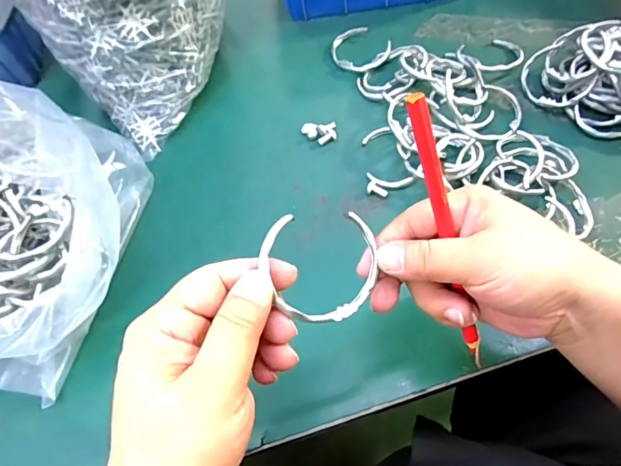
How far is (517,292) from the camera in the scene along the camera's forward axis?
0.21 metres

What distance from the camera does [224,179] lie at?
1.395ft

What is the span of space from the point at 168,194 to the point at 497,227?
0.29m

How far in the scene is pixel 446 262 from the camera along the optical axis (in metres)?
0.23

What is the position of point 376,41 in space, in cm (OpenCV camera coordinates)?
(7.1, -20.4, 48.7)

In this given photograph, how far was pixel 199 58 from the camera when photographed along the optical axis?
44.0 centimetres

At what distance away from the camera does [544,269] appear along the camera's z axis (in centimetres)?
21.5

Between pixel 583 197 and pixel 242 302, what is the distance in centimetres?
30.2

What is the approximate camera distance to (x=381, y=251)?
0.25m

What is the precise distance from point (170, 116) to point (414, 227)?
0.30 meters

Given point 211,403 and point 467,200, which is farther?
point 467,200

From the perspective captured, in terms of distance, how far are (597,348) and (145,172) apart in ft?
1.20

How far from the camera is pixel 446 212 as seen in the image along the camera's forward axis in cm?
23.2

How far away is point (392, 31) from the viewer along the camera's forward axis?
49.3 cm

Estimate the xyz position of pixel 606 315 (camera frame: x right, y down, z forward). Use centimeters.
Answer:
(14.3, 4.0, 21.3)

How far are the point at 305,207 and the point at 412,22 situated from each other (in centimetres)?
25.9

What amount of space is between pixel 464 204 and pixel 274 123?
0.846ft

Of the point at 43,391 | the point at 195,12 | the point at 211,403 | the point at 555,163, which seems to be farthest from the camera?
the point at 195,12

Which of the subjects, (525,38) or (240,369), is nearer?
(240,369)

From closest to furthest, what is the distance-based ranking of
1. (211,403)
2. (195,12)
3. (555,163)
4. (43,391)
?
(211,403) → (43,391) → (555,163) → (195,12)

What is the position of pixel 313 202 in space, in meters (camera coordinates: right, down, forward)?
(0.003, -0.027, 0.401)

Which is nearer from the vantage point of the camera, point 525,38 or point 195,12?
point 195,12

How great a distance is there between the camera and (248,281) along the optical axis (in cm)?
21.1
